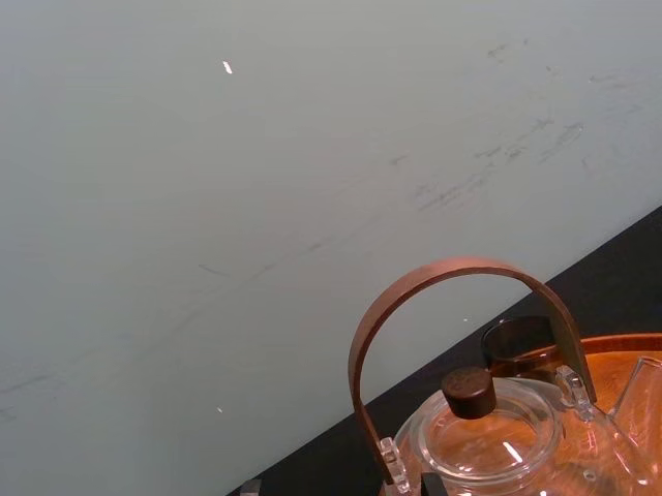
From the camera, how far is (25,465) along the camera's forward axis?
384 mm

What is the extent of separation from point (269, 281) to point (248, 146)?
0.132 metres

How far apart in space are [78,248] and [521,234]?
466 mm

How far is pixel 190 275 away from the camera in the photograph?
0.386 meters

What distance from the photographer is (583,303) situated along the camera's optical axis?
43.0cm

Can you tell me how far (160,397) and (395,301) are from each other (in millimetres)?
305

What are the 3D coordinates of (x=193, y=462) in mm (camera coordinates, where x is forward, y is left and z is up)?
(430, 149, -227)

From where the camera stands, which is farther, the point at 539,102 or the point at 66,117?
the point at 539,102

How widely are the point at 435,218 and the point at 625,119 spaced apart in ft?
0.913

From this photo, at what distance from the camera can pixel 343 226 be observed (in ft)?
1.371

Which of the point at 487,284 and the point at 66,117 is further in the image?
the point at 487,284

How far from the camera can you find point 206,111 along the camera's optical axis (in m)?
0.359

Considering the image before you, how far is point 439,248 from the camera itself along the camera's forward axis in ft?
1.501

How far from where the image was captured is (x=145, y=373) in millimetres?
394

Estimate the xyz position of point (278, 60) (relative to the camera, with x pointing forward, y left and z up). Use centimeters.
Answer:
(36.6, 5.0, 16.8)

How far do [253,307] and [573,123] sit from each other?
419 millimetres

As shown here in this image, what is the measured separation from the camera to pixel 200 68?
35.0 centimetres

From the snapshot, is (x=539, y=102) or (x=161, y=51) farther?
(x=539, y=102)

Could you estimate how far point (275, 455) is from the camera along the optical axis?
453 mm

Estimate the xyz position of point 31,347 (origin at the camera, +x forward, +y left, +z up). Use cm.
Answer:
(36.1, 27.0, -8.9)

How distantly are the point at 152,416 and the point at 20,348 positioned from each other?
0.438 ft
